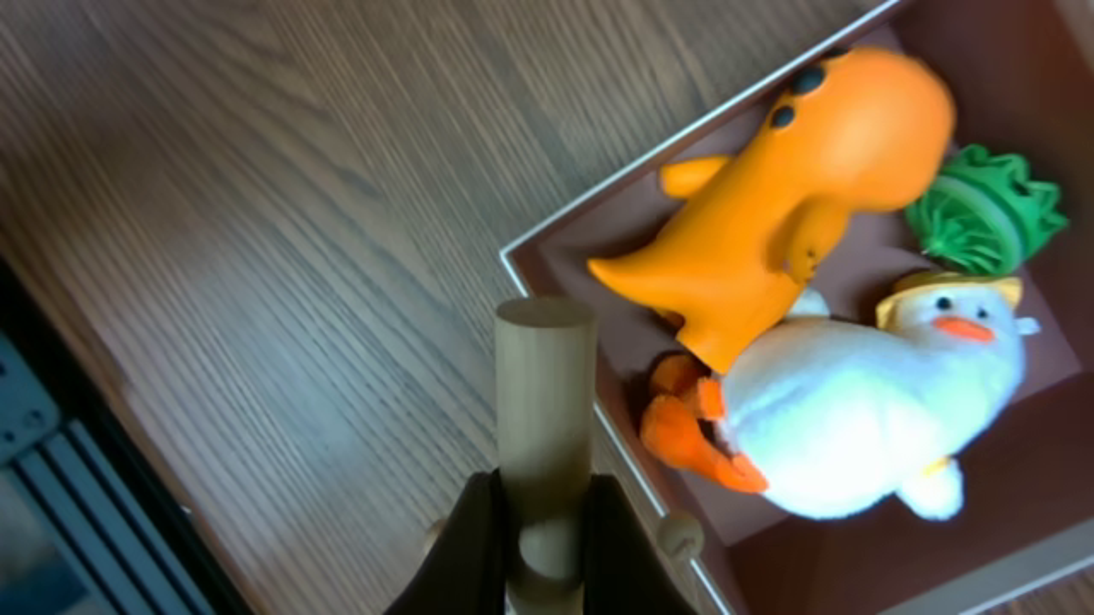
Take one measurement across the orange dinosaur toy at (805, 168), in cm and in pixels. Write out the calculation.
Physical span ≈ 12.8 cm
Edge pixels: (654, 307), (920, 64)
Span in the image = √((920 − 654)² + (307 − 64)²) = 360 px
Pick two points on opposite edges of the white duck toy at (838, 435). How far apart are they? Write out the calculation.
Physical span ≈ 7.3 cm
Edge pixels: (838, 322), (838, 516)
Span in the image = 516 − 322 = 194 px
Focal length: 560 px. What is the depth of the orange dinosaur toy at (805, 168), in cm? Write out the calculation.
Depth = focal length × physical span / span in the image = 560 × 12.8 / 360 = 19.9 cm
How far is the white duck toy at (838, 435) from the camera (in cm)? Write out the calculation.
Depth = focal length × physical span / span in the image = 560 × 7.3 / 194 = 21.1 cm
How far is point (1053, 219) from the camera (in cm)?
20.5
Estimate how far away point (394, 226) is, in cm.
28.4
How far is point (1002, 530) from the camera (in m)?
0.201
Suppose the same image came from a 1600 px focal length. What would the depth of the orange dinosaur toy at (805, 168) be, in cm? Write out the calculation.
Depth = focal length × physical span / span in the image = 1600 × 12.8 / 360 = 56.9 cm
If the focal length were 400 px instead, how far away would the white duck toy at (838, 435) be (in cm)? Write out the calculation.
Depth = focal length × physical span / span in the image = 400 × 7.3 / 194 = 15.1 cm
